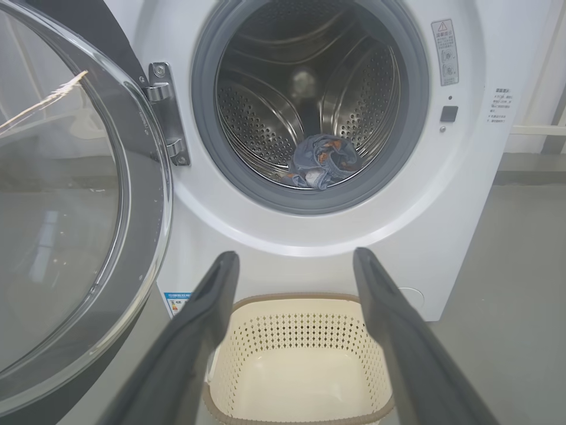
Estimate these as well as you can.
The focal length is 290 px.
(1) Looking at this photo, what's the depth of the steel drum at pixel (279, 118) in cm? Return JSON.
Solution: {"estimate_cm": 65.3}
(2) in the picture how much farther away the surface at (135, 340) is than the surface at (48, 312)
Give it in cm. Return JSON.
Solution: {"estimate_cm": 34.8}
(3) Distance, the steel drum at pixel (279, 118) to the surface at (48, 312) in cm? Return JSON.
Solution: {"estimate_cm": 53.8}
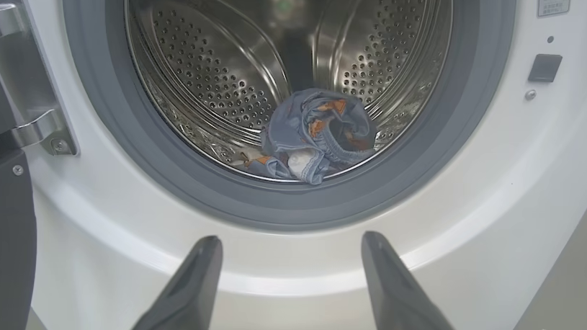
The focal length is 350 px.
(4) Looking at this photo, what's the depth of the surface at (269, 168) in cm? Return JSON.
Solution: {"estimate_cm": 38.9}
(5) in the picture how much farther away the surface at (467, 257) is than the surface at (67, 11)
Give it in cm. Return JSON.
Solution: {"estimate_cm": 11.1}
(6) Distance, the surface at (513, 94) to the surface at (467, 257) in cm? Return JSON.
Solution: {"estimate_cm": 16.3}
